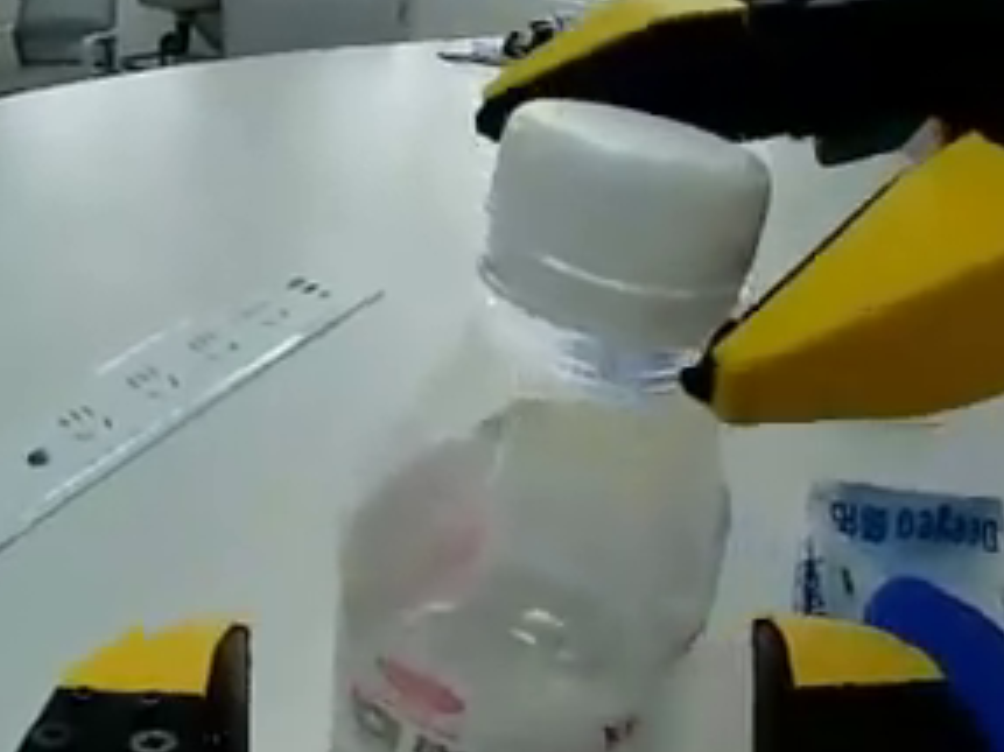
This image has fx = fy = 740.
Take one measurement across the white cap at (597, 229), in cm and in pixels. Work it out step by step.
True span ≈ 2.9 cm
Edge pixels: (489, 193), (742, 277)
Span in the image = sqrt((742 - 489)^2 + (277 - 193)^2) = 267 px
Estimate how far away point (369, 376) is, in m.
0.346
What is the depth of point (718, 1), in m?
0.115
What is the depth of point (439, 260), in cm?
48.5
